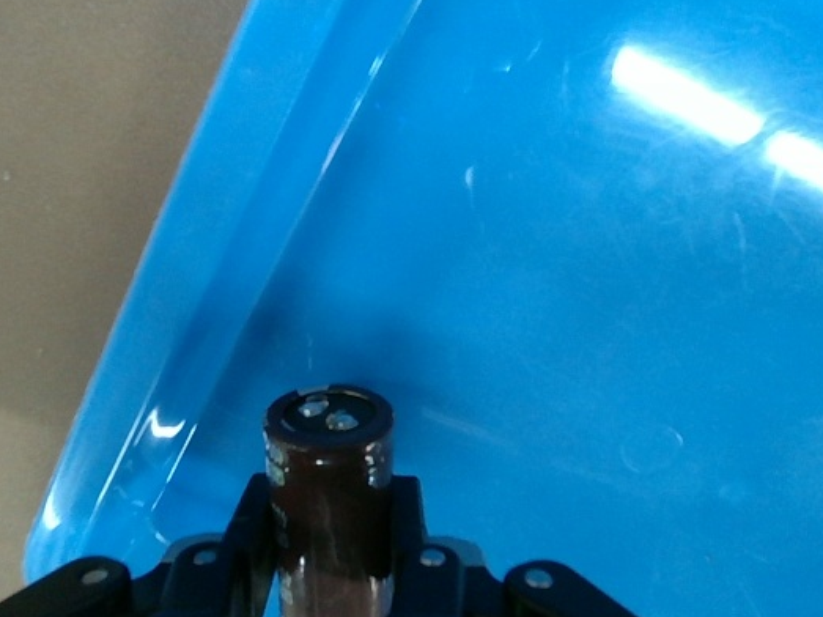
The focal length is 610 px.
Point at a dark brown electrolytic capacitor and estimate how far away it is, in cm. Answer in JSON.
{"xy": [329, 447], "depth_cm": 12.2}
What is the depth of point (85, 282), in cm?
16.0
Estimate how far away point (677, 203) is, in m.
0.137
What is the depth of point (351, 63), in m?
0.128
